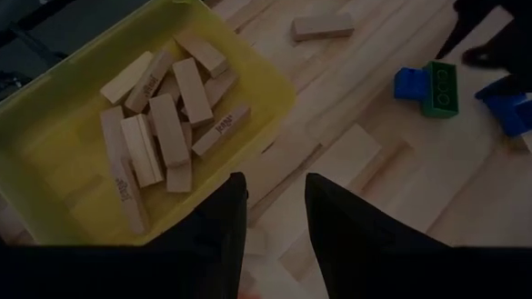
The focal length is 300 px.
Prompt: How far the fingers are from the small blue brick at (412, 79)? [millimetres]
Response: 311

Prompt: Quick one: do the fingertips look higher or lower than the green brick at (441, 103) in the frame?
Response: Lower.

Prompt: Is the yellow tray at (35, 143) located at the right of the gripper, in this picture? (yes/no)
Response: No.

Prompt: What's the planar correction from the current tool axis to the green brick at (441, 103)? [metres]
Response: right: 0.208, down: 0.022

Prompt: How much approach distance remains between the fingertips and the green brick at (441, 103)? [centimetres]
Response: 23.6

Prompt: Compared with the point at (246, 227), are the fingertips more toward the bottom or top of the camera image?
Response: Top.

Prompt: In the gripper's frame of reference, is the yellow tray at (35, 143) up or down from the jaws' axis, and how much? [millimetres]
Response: down: 59

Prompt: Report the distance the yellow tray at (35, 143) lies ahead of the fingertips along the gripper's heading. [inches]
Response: 7.9

